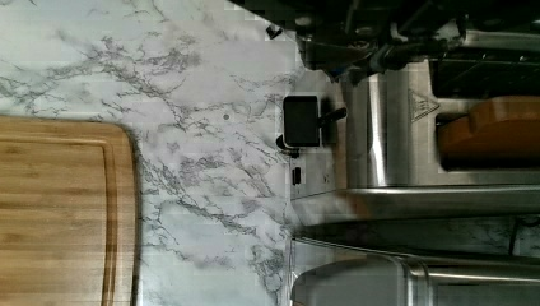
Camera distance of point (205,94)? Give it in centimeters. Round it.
43
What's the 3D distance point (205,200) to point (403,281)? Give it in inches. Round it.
10
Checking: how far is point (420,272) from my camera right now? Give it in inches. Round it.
9
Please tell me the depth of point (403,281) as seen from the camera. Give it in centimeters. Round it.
21
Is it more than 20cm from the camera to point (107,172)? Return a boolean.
True
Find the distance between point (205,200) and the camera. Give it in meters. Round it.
0.41
